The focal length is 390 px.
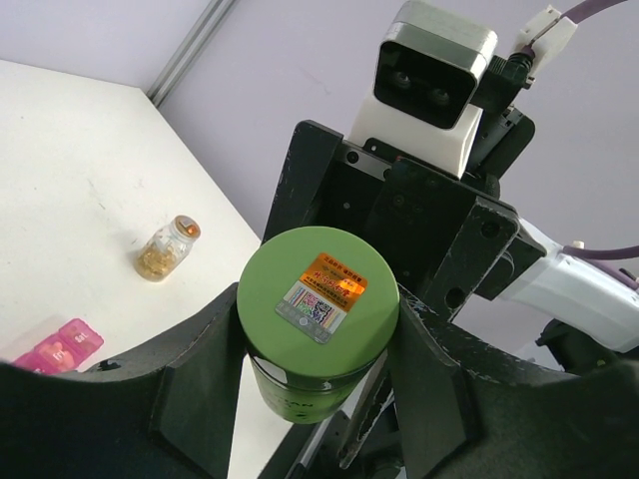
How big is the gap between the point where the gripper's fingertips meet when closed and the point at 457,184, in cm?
7.9

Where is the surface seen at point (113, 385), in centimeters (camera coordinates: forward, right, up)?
(5.3, -2.8, -1.9)

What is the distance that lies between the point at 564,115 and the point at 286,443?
655mm

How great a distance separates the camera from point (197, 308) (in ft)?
1.83

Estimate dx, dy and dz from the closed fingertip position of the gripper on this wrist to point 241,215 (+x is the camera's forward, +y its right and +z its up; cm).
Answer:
(72.0, -17.7, 8.5)

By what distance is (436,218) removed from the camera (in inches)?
7.05

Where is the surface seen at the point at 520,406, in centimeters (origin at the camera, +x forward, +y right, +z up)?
(4.8, 2.4, -2.0)

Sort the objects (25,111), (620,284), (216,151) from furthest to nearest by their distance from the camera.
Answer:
1. (216,151)
2. (25,111)
3. (620,284)

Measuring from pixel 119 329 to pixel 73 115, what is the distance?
1.302ft

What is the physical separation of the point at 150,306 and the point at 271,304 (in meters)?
0.45

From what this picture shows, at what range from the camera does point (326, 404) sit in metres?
0.13

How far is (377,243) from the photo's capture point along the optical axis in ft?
0.62

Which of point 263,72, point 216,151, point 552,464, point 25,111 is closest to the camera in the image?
point 552,464

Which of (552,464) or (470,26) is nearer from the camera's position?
(552,464)

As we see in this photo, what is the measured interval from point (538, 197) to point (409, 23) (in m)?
0.61

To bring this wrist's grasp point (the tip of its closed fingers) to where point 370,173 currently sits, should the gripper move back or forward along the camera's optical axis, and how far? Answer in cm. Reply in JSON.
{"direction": "forward", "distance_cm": 3.7}

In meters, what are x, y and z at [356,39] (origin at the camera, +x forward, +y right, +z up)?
(0.726, 0.066, 0.385)

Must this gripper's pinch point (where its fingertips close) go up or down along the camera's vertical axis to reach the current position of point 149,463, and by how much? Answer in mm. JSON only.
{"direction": "down", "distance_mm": 21}

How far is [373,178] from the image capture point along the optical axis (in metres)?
0.19

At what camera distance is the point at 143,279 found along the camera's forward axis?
1.712 feet

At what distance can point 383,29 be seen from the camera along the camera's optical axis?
70.8 cm

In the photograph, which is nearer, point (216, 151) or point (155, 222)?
point (155, 222)

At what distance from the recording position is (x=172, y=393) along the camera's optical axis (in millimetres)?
72

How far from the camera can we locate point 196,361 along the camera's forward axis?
0.09 m

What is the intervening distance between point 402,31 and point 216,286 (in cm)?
53.1

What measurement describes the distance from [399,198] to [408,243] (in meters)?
0.02

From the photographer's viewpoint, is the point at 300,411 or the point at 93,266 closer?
the point at 300,411
